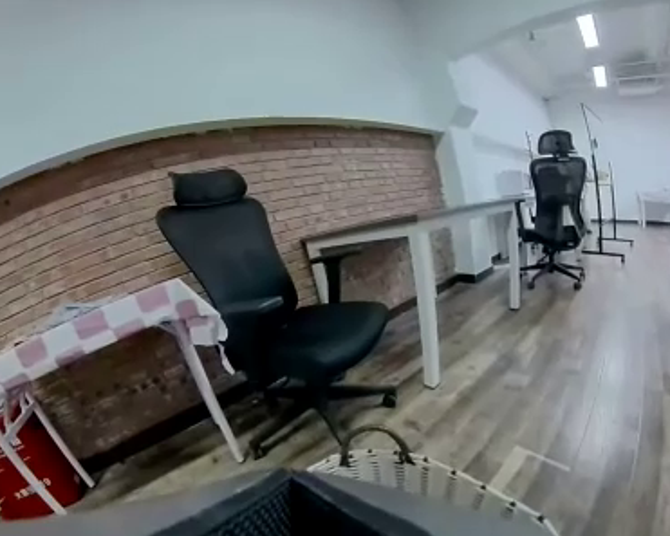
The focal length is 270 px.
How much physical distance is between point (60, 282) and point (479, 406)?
181.9 cm

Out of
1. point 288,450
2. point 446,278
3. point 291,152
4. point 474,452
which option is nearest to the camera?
point 474,452

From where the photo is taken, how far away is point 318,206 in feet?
5.548

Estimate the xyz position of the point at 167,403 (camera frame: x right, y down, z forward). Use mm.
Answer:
(-823, 630, 1066)

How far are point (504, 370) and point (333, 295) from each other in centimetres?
87.3

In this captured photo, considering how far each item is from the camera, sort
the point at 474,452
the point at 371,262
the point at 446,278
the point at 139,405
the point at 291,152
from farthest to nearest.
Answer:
1. the point at 446,278
2. the point at 371,262
3. the point at 291,152
4. the point at 139,405
5. the point at 474,452

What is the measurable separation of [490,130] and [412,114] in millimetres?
1635

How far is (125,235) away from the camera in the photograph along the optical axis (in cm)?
104.0

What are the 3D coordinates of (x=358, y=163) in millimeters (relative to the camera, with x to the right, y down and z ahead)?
(165, -716, 1911)

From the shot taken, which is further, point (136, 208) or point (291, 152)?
point (291, 152)

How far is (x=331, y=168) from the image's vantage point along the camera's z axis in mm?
1765

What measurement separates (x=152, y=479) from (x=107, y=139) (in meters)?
1.450

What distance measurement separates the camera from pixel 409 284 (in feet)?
7.223

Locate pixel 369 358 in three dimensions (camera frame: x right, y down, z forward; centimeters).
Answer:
(20.4, 50.6, 150.4)

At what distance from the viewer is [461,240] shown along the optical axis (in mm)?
2562

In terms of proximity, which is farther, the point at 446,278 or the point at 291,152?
the point at 446,278

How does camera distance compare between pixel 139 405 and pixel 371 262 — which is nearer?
pixel 139 405

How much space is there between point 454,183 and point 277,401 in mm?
2347

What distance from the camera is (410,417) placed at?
95.0 cm

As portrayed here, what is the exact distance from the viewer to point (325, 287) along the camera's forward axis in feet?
5.257

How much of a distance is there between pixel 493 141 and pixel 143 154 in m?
3.562

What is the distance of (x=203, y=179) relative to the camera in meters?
1.017

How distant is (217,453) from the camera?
88.7cm
